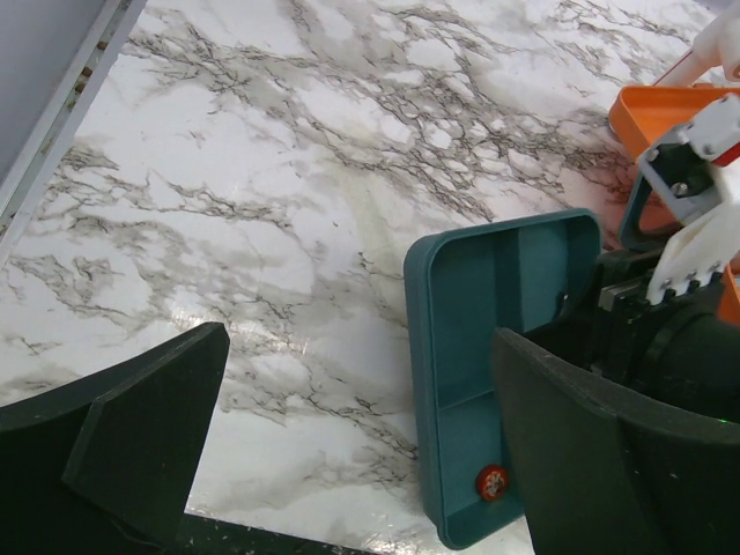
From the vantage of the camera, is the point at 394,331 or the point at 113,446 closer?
the point at 113,446

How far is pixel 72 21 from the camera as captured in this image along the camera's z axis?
39.3 centimetres

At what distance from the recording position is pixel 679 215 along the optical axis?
0.190m

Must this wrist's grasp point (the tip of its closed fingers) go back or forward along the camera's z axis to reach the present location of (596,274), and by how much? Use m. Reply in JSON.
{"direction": "forward", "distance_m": 0.073}

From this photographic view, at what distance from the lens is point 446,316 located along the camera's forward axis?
307mm

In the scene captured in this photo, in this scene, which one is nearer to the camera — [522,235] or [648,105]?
[522,235]

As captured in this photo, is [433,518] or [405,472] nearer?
[433,518]

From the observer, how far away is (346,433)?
34.4 cm

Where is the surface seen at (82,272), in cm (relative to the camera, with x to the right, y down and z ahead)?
(-21.5, -0.8, 33.2)

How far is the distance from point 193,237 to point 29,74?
19.5 cm

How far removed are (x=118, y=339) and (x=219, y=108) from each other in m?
0.210

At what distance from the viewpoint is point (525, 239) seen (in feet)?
1.055

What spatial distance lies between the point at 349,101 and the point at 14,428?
1.339 ft

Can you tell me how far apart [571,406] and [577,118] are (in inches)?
18.98

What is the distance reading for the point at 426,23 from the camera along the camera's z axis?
1.546 ft

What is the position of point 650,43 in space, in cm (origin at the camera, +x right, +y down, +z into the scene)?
(33.9, -29.3, 54.7)

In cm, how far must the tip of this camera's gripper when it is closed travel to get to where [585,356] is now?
13.9

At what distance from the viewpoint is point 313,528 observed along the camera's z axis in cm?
32.2

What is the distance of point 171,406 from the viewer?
111 millimetres

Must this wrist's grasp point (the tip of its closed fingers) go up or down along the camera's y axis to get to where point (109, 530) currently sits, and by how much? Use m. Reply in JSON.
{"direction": "down", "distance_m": 0.028}

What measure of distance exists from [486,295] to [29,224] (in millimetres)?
339

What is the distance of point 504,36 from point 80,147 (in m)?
0.432

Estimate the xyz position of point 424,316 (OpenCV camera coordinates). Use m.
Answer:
(0.030, 0.019, 0.266)

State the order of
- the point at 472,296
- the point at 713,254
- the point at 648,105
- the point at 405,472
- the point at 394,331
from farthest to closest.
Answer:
the point at 648,105 → the point at 394,331 → the point at 405,472 → the point at 472,296 → the point at 713,254

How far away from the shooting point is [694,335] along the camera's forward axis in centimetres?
19.6

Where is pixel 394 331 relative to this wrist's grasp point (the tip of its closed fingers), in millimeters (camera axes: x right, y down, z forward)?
(24, 21, 225)

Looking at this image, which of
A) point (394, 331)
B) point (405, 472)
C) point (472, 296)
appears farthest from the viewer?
point (394, 331)
